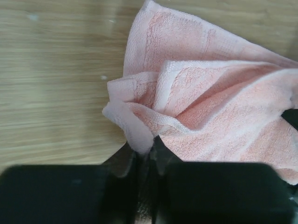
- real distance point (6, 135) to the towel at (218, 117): 23.1 cm
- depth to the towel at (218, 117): 21.2 cm
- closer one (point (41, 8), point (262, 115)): point (41, 8)
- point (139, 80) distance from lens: 18.6 cm
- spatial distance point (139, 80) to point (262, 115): 17.3 cm
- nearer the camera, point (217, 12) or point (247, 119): point (217, 12)
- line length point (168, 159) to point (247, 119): 18.6 cm
